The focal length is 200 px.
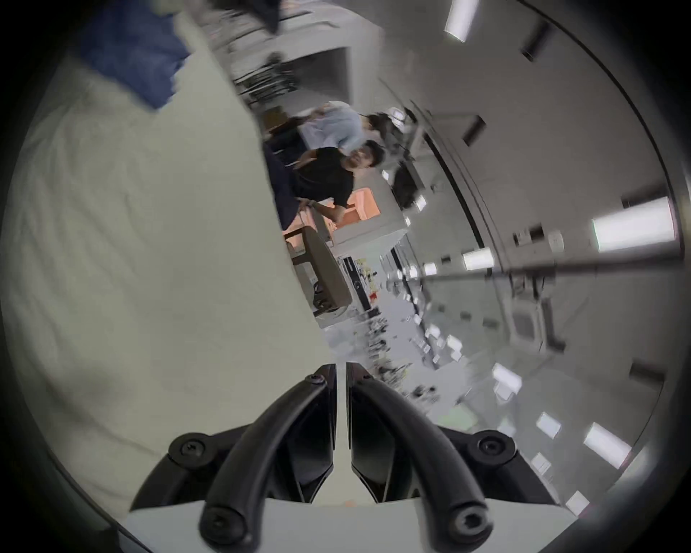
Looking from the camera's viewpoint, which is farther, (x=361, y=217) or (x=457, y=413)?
(x=361, y=217)

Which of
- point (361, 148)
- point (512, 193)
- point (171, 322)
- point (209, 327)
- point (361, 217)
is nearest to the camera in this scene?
point (171, 322)

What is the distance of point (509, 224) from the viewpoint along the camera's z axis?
4.298m

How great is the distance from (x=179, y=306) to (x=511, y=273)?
451.8 centimetres

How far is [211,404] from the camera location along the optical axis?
21.7 centimetres

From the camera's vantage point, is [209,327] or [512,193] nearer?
[209,327]

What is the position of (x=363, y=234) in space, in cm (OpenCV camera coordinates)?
(60.2, -147.4, 691.0)

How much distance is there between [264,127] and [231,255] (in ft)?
17.900

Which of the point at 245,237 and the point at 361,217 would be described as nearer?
the point at 245,237

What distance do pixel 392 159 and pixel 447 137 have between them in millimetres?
2065

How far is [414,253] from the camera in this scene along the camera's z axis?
817.5 centimetres

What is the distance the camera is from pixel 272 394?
37.5cm

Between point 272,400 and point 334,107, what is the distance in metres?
2.476

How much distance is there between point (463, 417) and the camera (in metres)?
3.826

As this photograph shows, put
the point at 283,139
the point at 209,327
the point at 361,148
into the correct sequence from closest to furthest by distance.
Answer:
the point at 209,327, the point at 361,148, the point at 283,139

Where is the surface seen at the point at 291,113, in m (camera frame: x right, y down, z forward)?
(-1.508, -4.517, 4.361)

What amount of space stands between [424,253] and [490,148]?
501.7 cm

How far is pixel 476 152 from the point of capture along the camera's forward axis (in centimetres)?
428.2

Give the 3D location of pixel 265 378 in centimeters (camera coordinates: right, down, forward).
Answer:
(-17.1, 21.4, 37.8)

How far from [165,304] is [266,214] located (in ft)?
2.204

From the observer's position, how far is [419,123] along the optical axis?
3.678 metres

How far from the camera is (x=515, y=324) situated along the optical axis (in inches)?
114.51

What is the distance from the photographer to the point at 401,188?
19.548 feet
